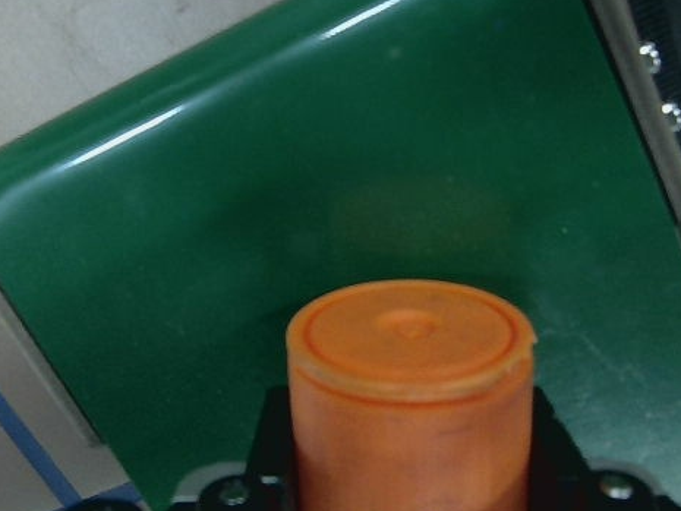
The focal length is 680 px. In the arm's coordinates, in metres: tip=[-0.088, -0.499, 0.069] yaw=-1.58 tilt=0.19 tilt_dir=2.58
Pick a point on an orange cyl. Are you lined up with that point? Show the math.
Orange cyl: pixel (409, 372)
Going straight down, the gripper lands at: (403, 412)
Offset right in the image ≈ 0.003 m
Offset up in the image ≈ 0.036 m
Image right, in the arm's axes = (cos(yaw), sin(yaw)) = (cos(-1.58), sin(-1.58)) = (-0.009, -1.000)
Image up, in the arm's axes = (-sin(yaw), cos(yaw)) = (1.000, -0.009)
Move = offset right × image right + offset up × image up = 0.003 × (-0.009, -1.000) + 0.036 × (1.000, -0.009) = (0.036, -0.003) m
Target = tip + move = (-0.088, -0.499) + (0.036, -0.003) = (-0.052, -0.502) m
Distance to move = √(0.036² + (-0.003)²) = 0.036 m
Lined up (within 0.02 m)? 0.036 ≥ 0.02, so no
